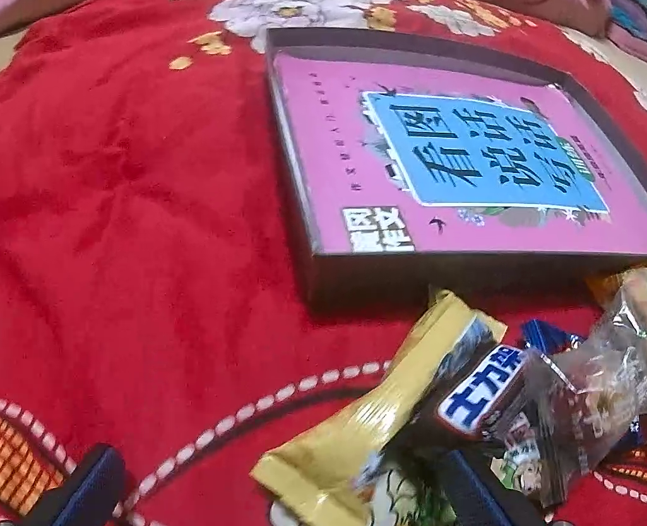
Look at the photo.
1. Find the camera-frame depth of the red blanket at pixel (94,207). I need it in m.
0.18 m
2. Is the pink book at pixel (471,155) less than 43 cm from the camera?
Yep
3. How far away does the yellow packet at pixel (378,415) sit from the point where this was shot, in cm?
11 cm
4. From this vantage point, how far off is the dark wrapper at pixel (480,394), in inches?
5 in
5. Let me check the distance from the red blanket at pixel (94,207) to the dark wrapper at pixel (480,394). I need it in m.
0.20 m
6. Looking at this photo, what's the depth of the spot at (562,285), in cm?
18 cm
